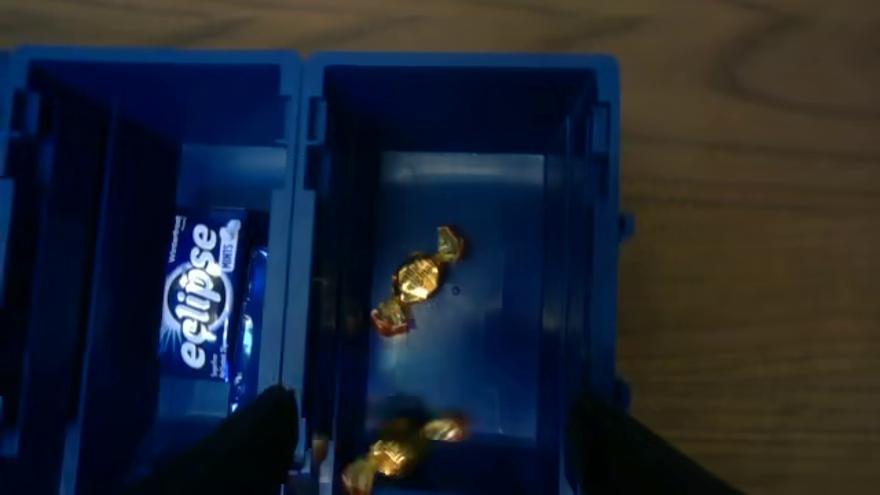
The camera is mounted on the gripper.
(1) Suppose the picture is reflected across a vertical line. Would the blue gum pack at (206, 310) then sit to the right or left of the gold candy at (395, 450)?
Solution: right
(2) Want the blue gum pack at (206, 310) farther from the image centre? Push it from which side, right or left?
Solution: right
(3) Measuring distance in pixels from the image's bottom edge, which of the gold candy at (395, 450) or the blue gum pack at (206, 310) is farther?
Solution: the blue gum pack
